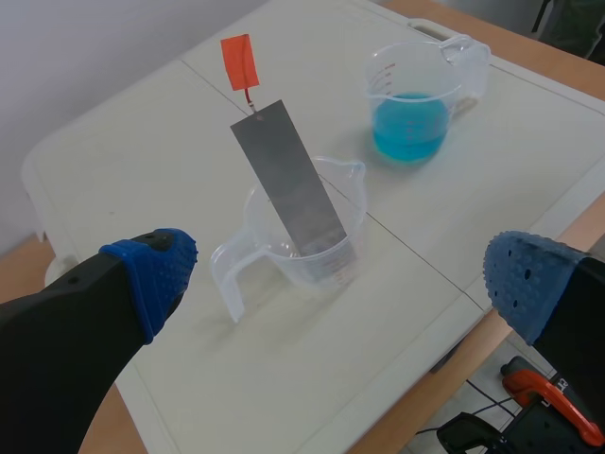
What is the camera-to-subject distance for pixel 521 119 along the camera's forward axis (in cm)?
39.7

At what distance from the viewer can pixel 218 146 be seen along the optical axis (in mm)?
451

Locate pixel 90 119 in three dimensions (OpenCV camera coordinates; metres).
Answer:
(-0.304, -0.162, 0.519)

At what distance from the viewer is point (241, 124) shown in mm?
279

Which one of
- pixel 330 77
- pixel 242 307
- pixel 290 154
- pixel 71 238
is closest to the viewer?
pixel 290 154

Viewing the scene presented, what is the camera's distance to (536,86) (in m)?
0.417

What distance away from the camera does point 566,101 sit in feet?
1.301

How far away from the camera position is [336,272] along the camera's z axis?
298 millimetres

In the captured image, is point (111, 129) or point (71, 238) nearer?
point (71, 238)

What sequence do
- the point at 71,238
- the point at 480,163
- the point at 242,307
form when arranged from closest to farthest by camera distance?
1. the point at 242,307
2. the point at 480,163
3. the point at 71,238

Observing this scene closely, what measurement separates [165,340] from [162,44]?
57.0 cm

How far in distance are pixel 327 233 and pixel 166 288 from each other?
230 millimetres

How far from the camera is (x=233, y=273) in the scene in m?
0.271

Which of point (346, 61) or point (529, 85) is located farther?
point (346, 61)

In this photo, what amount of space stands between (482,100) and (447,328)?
273 mm

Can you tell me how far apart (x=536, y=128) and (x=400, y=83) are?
0.150 m

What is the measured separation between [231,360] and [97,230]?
22.4cm

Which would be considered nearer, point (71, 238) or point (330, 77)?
point (71, 238)

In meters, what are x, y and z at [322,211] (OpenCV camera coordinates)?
(0.014, -0.019, 0.314)

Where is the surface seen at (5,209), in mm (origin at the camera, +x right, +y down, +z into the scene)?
(-547, -45, 669)

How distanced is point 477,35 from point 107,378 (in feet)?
3.207

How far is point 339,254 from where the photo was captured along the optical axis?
0.889 ft

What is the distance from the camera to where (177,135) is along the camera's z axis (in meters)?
0.472
